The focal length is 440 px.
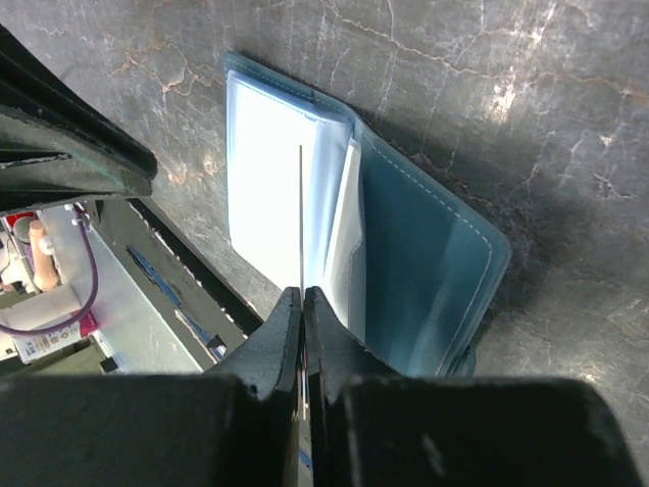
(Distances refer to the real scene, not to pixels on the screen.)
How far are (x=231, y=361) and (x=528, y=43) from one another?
0.105 m

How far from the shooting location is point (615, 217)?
0.114 metres

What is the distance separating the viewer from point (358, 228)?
0.562 ft

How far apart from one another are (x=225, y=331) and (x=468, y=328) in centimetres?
23.4

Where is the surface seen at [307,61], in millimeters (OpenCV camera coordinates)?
(-7, -70, 171)

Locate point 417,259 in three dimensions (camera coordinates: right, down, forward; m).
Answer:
(0.033, 0.006, 0.159)

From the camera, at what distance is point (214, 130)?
241 mm

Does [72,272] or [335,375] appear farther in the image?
[72,272]

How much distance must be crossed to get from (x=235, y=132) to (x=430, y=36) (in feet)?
0.332

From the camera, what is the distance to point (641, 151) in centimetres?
10.5

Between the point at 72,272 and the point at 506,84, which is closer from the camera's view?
the point at 506,84

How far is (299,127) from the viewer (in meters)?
0.170

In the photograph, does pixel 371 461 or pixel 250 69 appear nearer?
pixel 371 461

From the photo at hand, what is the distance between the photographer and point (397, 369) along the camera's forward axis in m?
0.183

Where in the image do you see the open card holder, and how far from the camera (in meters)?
[418, 253], 0.159 meters

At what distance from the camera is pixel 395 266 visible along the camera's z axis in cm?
16.9

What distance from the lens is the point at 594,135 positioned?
111mm

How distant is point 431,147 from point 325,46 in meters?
0.056
